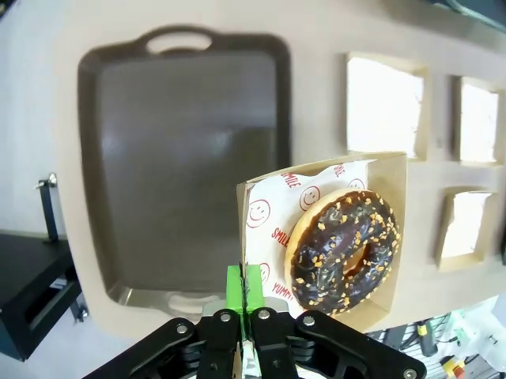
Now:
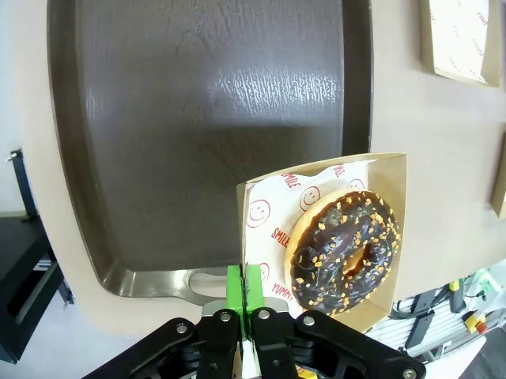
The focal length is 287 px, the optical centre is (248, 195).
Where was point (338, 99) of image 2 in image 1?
hidden
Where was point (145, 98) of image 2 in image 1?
[143, 176]
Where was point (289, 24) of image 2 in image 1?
[237, 128]
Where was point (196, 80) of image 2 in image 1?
[175, 167]
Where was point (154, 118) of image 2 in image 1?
[148, 189]
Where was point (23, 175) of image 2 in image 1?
[49, 202]
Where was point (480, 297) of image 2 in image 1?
[454, 342]
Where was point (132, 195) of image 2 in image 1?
[132, 237]
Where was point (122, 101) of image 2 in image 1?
[128, 177]
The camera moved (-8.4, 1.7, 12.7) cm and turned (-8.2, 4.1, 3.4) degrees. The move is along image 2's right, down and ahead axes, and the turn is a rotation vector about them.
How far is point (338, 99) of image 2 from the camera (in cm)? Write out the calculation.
Same point in image 1: hidden, so can't triangulate
Depth ≈ 25.9 cm
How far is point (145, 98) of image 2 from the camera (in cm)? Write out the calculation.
Same point in image 1: (143, 176)
Lens distortion: too large to triangulate
Depth ≈ 23.6 cm
